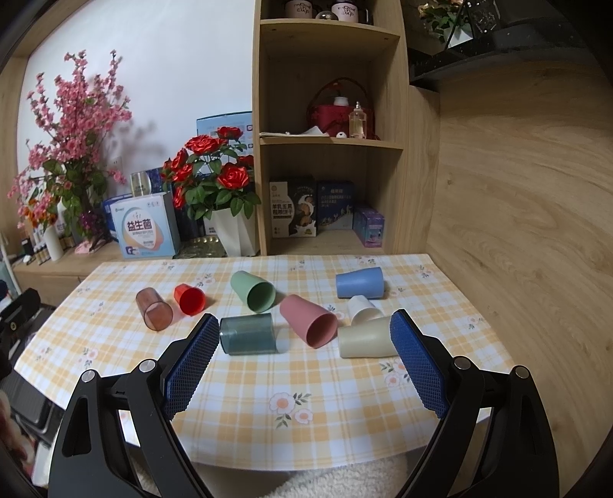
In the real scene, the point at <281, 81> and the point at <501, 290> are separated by 39.8 inches, point to point.
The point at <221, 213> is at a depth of 26.2 inches.
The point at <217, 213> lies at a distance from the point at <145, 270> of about 12.6 inches.
